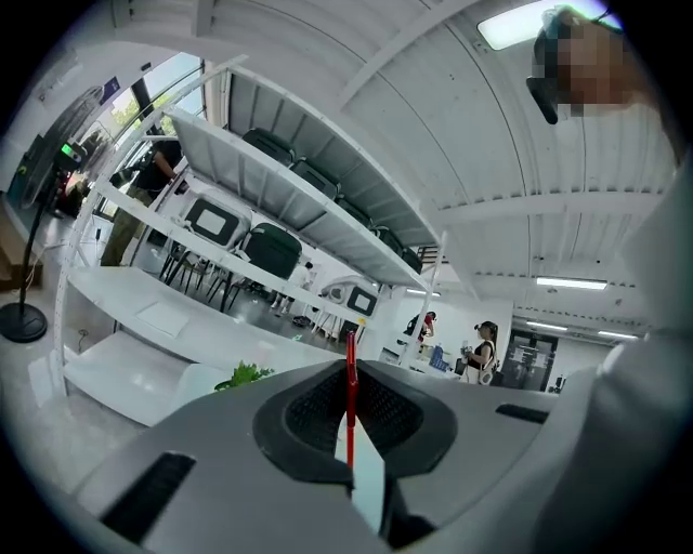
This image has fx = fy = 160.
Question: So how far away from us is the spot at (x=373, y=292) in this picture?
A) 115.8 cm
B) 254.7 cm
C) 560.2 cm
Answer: A) 115.8 cm

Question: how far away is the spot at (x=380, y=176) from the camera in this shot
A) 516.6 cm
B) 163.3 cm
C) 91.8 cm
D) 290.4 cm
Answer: C) 91.8 cm

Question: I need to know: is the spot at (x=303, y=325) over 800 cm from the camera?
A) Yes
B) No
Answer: B) No

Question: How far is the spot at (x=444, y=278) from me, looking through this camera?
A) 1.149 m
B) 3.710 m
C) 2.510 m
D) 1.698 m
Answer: B) 3.710 m

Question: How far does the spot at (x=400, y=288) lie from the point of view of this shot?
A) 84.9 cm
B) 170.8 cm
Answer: B) 170.8 cm

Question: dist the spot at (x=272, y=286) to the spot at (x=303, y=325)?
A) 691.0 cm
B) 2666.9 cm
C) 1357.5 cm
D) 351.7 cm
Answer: D) 351.7 cm

